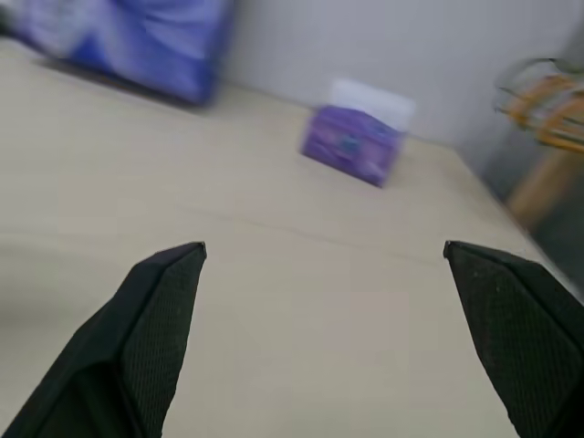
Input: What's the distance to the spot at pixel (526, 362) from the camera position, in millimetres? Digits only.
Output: 69
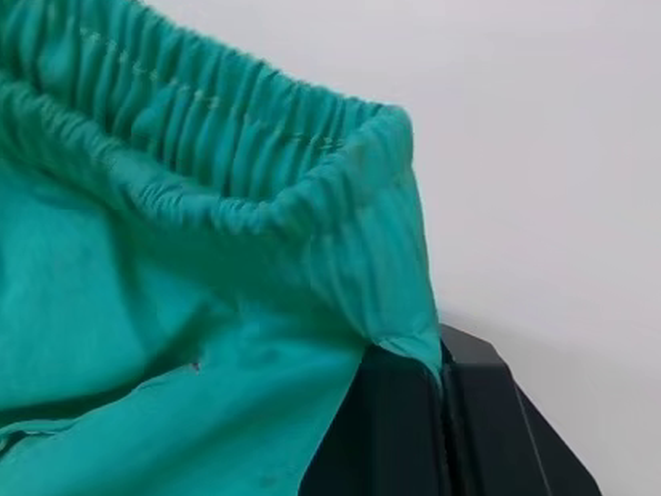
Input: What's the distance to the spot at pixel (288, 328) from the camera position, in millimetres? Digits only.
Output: 94
